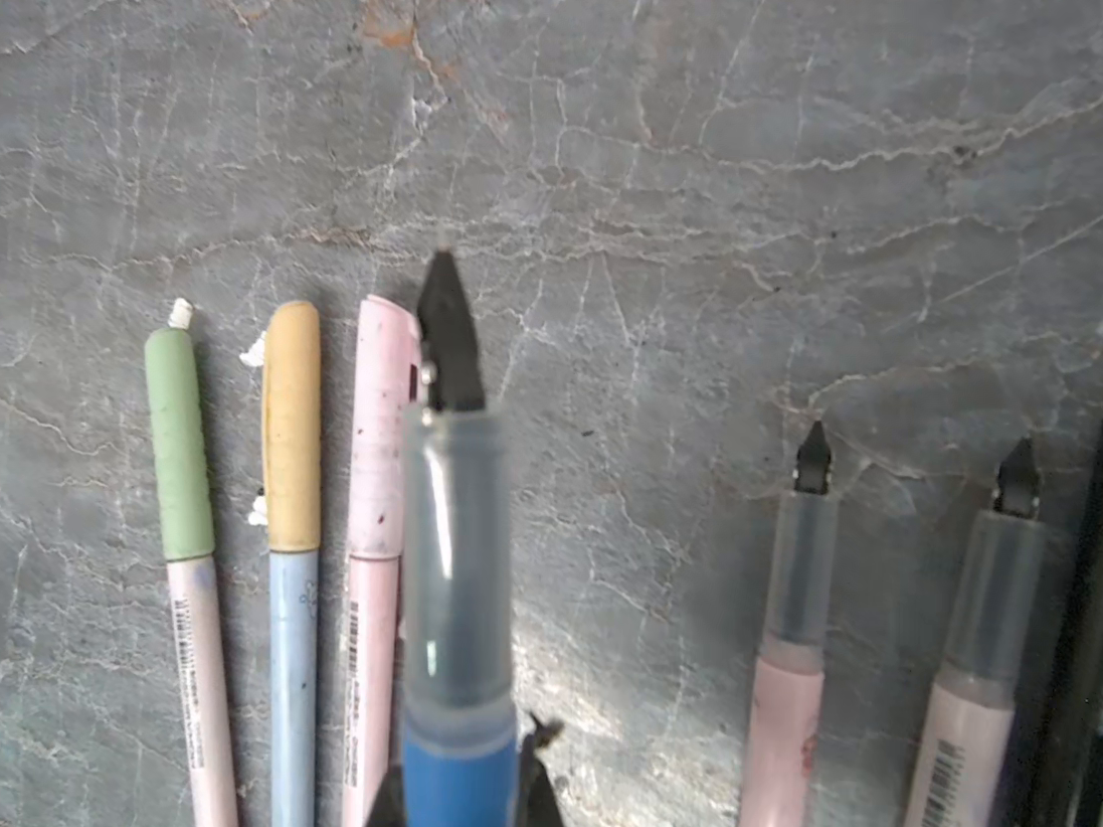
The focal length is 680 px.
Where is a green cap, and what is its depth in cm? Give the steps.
Pixel: (172, 352)
Endpoints: (165, 328), (190, 559)
Apparent size = sqrt((190 - 165)**2 + (559 - 328)**2) = 232 px
Physical size ~ 5.8 cm
Depth = focal length * physical size / apparent size = 680 * 5.8 / 232 = 17.0 cm
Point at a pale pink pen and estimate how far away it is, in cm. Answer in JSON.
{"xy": [387, 327], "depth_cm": 16.0}
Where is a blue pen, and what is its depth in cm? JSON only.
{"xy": [453, 755], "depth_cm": 6.6}
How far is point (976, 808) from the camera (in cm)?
11.7
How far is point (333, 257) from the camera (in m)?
0.18
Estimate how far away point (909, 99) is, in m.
0.13
